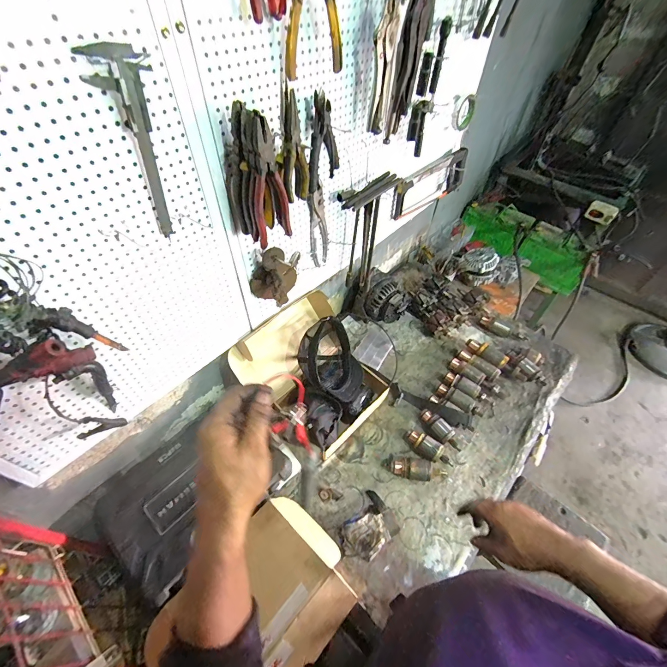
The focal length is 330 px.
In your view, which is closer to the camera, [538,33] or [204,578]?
[204,578]

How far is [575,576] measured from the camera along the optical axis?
1.328ft

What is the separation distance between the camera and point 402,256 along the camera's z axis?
1.439m

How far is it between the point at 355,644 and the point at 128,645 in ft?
1.745

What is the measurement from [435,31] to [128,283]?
0.854 m

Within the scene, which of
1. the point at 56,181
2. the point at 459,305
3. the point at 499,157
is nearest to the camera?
the point at 56,181

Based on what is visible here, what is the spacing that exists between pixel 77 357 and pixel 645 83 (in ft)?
7.417

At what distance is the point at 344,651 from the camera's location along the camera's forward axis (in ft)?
1.939

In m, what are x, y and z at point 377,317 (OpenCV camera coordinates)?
(0.152, -0.056, 1.127)

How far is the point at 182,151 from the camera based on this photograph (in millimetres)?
489

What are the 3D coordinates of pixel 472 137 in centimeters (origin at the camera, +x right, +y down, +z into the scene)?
(60.0, -84.4, 141.8)

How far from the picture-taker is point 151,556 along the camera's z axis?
2.205 ft

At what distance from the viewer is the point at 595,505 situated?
1.382 m

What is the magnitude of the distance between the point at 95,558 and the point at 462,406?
41.20 inches

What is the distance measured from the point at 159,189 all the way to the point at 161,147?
0.189ft

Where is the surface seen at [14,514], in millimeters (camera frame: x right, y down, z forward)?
(-611, 347, 630)

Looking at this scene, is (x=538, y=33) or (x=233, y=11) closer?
(x=233, y=11)

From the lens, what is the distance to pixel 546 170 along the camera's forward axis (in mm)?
1528

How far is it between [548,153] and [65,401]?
197.4 cm

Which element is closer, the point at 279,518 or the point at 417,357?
the point at 279,518

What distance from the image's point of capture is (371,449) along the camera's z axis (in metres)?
0.903

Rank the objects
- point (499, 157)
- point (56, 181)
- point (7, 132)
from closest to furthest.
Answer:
1. point (7, 132)
2. point (56, 181)
3. point (499, 157)

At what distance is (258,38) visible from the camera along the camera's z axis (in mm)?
486
